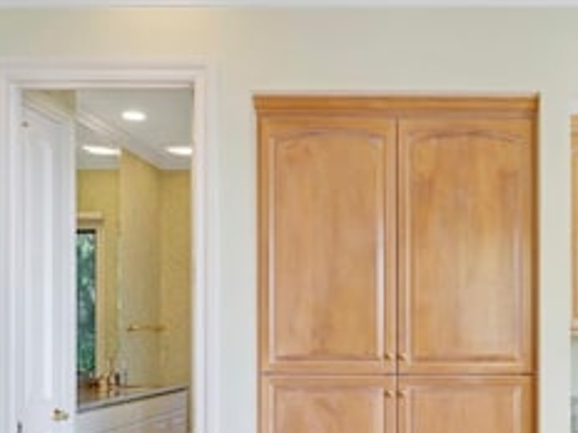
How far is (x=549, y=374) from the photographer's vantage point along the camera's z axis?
3052mm

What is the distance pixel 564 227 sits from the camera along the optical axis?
3133 mm

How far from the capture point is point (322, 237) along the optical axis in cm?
340

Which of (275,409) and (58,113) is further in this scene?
(58,113)

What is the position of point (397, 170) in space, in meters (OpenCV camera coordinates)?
(0.48, -0.20, 3.39)

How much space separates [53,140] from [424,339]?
2269mm

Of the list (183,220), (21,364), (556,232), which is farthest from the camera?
(183,220)

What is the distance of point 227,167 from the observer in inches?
135

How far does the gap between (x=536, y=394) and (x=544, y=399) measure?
51 mm

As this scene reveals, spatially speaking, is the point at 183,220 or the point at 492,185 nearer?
the point at 492,185

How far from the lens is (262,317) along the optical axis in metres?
3.37

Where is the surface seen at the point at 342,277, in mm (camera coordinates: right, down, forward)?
(240, 270, 3350)

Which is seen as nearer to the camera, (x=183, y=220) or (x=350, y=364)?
(x=350, y=364)

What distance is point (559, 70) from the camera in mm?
3228

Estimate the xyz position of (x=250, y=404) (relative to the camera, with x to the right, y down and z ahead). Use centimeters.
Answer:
(-16, 80, 327)

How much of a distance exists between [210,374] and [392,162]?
1.20 meters

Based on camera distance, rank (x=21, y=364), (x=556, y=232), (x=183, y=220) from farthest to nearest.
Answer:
(x=183, y=220) → (x=21, y=364) → (x=556, y=232)

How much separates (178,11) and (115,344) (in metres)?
3.51

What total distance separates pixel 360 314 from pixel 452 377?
19.1 inches

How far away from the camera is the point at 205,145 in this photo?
345 centimetres

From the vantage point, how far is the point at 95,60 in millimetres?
3605

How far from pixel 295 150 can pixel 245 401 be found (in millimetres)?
1113

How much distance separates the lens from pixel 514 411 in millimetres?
3115
